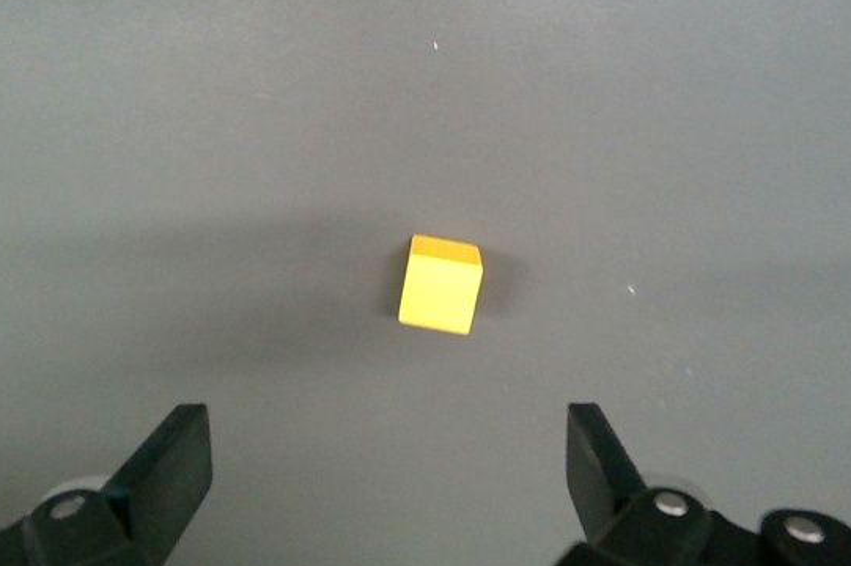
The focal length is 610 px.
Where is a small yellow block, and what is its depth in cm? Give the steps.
Position in the image: (445, 269)
Edges: (433, 329), (450, 241)
Size in the image = sqrt((450 - 433)^2 + (329 - 241)^2) = 90 px
True size: about 6.4 cm
Distance = focal length * true size / size in the image = 610 * 6.4 / 90 = 43.4 cm
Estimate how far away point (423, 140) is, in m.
0.441
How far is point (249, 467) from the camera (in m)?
0.508
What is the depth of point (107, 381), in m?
0.492
